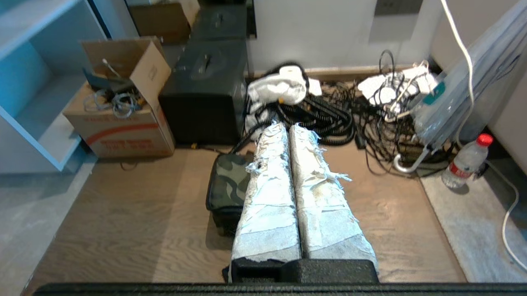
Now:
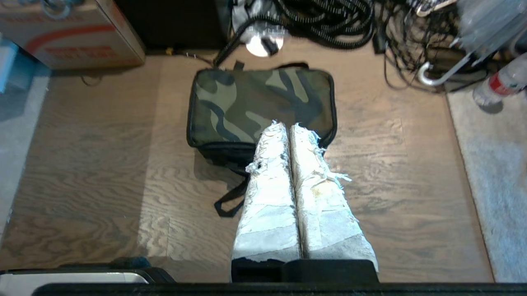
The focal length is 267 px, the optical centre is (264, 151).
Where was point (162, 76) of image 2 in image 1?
[186, 164]
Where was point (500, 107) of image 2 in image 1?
[467, 189]
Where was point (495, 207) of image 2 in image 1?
[484, 278]
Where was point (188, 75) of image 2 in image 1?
[207, 163]
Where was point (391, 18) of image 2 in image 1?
[367, 124]
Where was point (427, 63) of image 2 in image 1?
[399, 155]
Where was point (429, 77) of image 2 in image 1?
[403, 166]
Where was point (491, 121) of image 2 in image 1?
[461, 200]
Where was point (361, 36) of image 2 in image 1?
[345, 136]
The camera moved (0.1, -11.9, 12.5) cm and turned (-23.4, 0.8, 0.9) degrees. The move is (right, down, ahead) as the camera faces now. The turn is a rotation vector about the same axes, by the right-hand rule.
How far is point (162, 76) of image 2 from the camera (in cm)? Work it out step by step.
Match in image 1: (186, 164)
Lens distortion: small
Without the rotation = (186, 164) rotated by (23.4, -0.8, -0.9) degrees = (176, 52)
Disparity in y = 52 - 76 = -24 px
Pixels from centre = 52 - 151 = -99 px
Depth = (focal length * move down - pixels from centre * move ahead) / disparity = (267 * (-11.9) - (-99) * 12.5) / (-24) = (-3177.3 - (-1237.5)) / (-24) = -1939.8 / (-24) = 80.8 cm
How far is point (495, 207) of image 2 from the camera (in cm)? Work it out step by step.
Match in image 1: (484, 278)
Lens distortion: small
Without the rotation = (484, 278) rotated by (23.4, -0.8, -0.9) degrees = (459, 157)
Disparity in y = 157 - 207 = -50 px
Pixels from centre = 157 - 151 = 6 px
Depth = (focal length * move down - pixels from centre * move ahead) / disparity = (267 * (-11.9) - 6 * 12.5) / (-50) = (-3177.3 - 75) / (-50) = -3252.3 / (-50) = 65.0 cm
